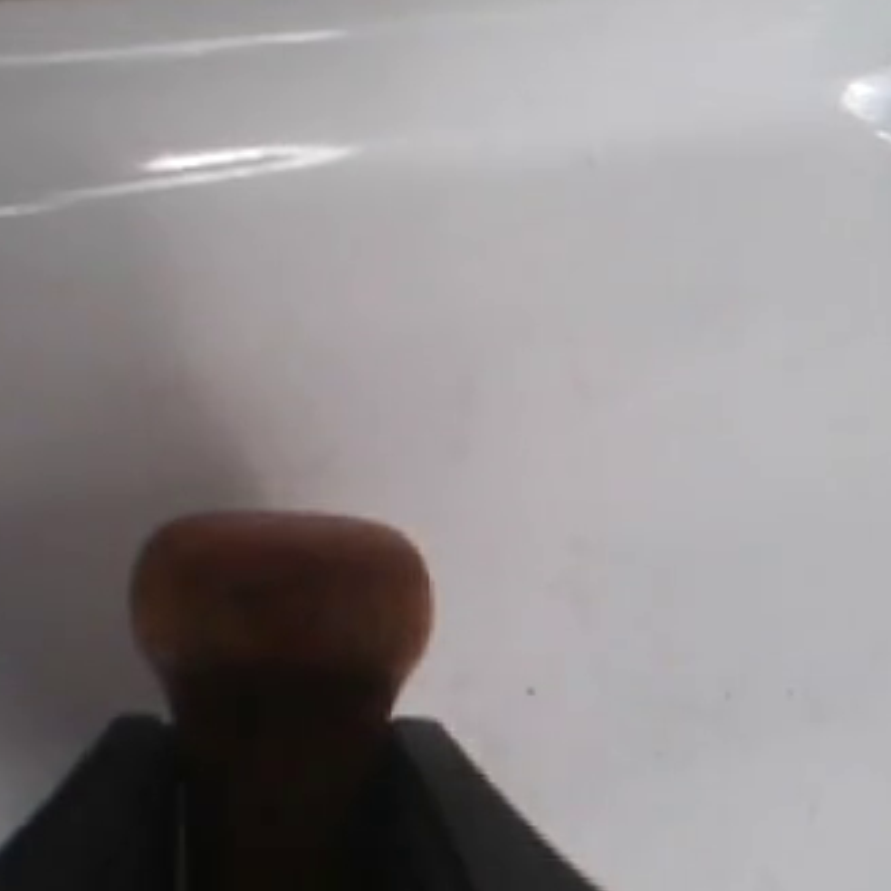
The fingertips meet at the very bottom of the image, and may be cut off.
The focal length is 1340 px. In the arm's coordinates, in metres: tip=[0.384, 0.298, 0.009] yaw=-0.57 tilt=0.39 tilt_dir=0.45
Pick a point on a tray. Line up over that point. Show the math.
Tray: at (615, 264)
Spot straight below the gripper: (278, 885)
Gap right in the picture ≈ 0.046 m
Gap up in the picture ≈ 0.063 m
Picture right, in the arm's axes = (cos(yaw), sin(yaw)) = (cos(-0.57), sin(-0.57)) = (0.842, -0.540)
Picture up, in the arm's axes = (-sin(yaw), cos(yaw)) = (0.540, 0.842)
Move = gap right × picture right + gap up × picture up = 0.046 × (0.842, -0.540) + 0.063 × (0.540, 0.842) = (0.073, 0.028) m
New position = tip + move = (0.384, 0.298) + (0.073, 0.028) = (0.457, 0.326) m
Length of the move = √(0.073² + 0.028²) = 0.078 m
Lined up to begin with (within 0.02 m)? 0.078 ≥ 0.02, so no
